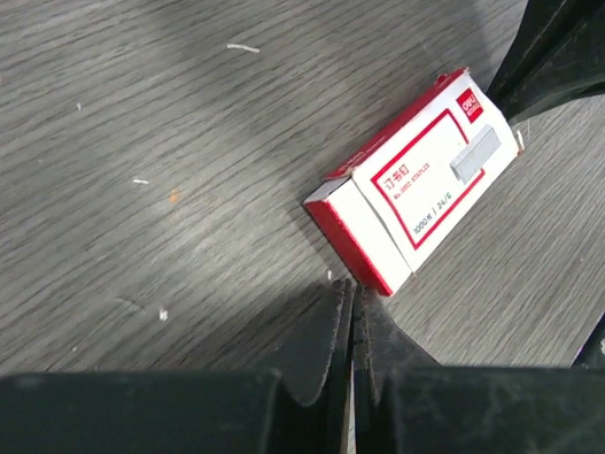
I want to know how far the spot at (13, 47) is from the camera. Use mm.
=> 118 mm
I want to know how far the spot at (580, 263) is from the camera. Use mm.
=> 216 mm
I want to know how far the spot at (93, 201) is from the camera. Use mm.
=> 123 mm
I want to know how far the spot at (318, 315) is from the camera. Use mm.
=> 114 mm
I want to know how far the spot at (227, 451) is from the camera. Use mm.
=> 31 mm
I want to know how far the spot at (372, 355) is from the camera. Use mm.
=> 88 mm
